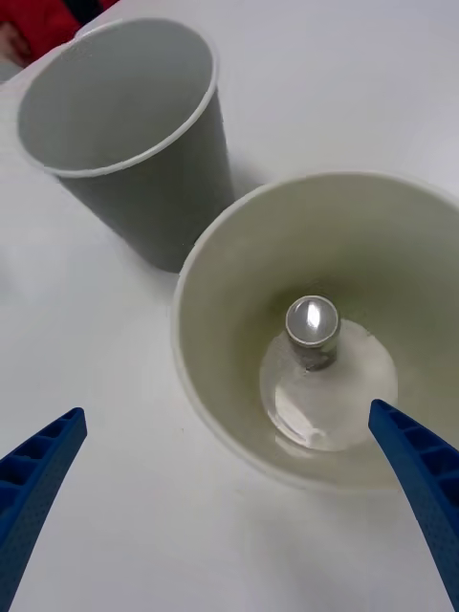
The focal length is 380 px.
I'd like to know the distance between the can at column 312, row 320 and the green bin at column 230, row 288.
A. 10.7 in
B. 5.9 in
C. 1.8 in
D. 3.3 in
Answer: D
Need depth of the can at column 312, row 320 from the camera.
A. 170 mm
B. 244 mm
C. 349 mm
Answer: C
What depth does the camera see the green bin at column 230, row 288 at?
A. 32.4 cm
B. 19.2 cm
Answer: A
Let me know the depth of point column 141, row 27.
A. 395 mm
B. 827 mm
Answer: A
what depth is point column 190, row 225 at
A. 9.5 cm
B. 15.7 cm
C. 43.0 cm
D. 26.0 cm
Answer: C
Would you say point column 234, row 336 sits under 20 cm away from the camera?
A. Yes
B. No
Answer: B
